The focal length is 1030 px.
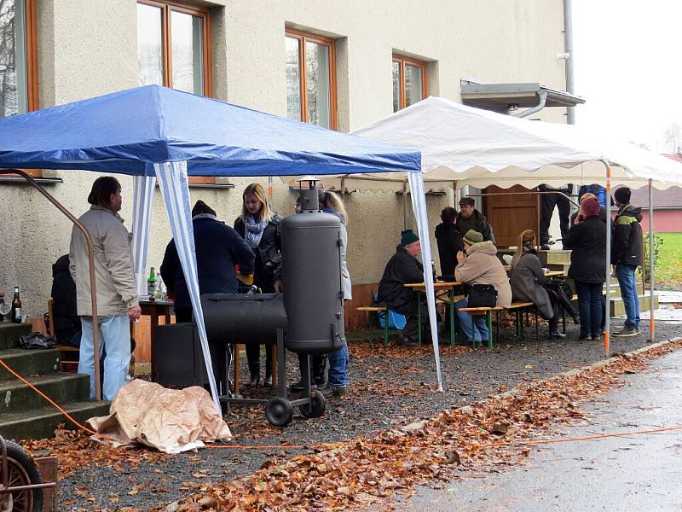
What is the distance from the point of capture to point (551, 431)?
8.13m

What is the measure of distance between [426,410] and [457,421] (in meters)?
0.50

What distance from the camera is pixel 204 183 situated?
1260 cm

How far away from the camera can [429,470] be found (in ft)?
22.3

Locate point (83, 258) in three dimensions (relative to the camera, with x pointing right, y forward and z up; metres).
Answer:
(-2.09, 8.38, -0.02)

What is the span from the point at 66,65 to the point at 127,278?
137 inches

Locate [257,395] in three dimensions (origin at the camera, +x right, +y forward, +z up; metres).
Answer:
(-0.79, 9.67, -1.31)

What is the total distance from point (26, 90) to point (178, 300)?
125 inches

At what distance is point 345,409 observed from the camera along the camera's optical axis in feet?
29.4

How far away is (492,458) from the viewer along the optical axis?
7.20 m

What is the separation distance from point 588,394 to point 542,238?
428 inches

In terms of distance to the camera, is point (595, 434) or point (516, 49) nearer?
point (595, 434)

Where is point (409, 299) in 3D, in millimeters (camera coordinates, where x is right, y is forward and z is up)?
(894, 13398, -561)

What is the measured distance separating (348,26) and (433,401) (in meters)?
7.85

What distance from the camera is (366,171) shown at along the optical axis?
8945 mm

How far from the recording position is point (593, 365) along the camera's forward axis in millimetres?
11508

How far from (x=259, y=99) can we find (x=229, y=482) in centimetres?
795

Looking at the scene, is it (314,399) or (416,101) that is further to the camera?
(416,101)

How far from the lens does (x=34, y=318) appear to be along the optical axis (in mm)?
10117

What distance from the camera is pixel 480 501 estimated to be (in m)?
6.05

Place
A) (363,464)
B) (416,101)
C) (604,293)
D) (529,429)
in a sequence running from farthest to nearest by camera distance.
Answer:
(416,101) → (604,293) → (529,429) → (363,464)

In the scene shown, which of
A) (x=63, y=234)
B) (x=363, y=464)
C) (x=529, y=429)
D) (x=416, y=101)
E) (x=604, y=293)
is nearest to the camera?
(x=363, y=464)

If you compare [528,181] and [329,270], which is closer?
[329,270]
